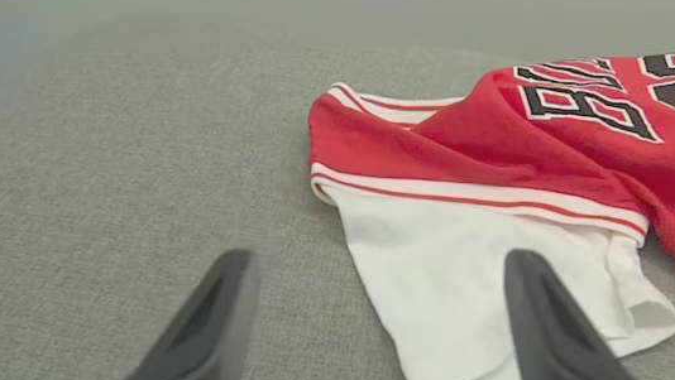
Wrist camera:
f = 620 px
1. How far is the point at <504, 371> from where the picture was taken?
224 mm.
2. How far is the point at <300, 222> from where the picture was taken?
283 mm.
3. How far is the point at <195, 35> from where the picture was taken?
476 mm.
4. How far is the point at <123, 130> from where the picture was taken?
345 mm.
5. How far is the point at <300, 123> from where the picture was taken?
357 mm.
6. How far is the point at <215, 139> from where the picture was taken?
338 mm.
